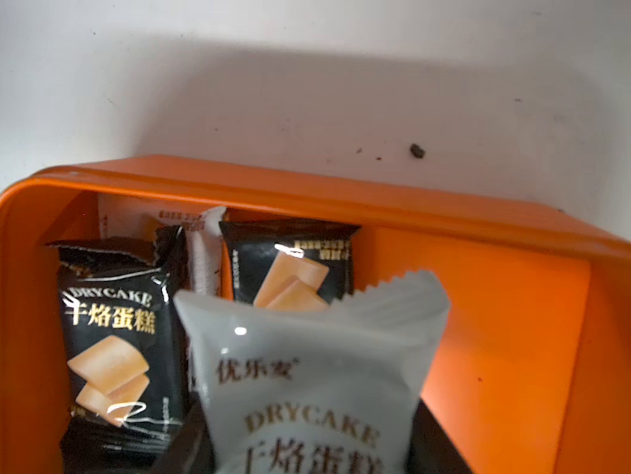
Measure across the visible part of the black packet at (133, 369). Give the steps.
True size ~ 7.3 cm
Edges: (118, 238), (143, 452)
Size in the image = sqrt((143 - 118)**2 + (452 - 238)**2) = 215 px
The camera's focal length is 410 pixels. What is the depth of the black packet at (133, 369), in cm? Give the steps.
Distance from the camera = focal length * true size / size in the image = 410 * 7.3 / 215 = 13.9 cm
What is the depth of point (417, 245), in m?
0.149
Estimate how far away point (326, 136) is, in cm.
15.0
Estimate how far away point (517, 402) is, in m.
0.151
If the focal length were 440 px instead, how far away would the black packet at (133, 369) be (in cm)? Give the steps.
Distance from the camera = focal length * true size / size in the image = 440 * 7.3 / 215 = 14.9 cm
